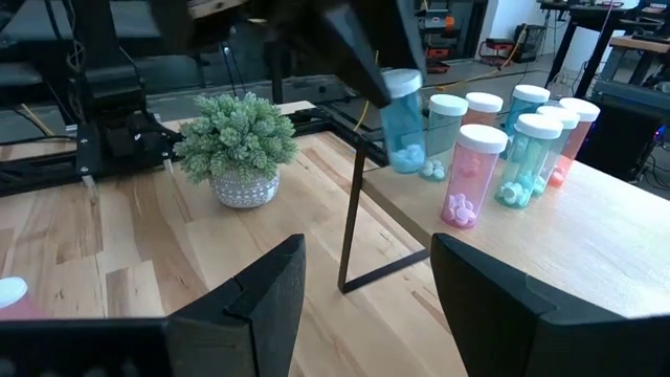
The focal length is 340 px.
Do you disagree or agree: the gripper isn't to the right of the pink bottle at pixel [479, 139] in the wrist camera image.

agree

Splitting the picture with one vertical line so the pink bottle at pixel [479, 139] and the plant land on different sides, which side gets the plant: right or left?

left

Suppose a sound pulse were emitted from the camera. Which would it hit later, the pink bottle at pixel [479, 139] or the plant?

the plant

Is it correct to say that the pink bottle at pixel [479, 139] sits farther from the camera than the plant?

no

